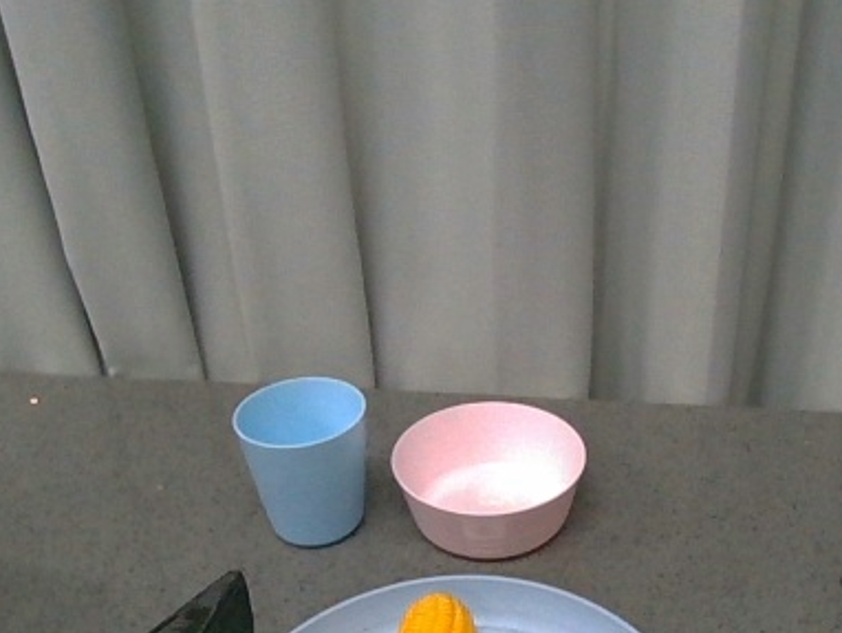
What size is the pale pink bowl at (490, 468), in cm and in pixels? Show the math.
Real span ~ 11.2 cm
Edge pixels: (397, 480), (578, 480)
Span in the image = 578 - 397 = 181 px
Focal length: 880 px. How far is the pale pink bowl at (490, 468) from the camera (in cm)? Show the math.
Distance from the camera = focal length * real span / span in the image = 880 * 11.2 / 181 = 54.5 cm
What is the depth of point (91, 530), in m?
0.554
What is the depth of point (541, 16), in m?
0.545
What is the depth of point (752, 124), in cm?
58.3
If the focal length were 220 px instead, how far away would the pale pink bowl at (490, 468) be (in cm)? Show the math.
Distance from the camera = focal length * real span / span in the image = 220 * 11.2 / 181 = 13.6 cm
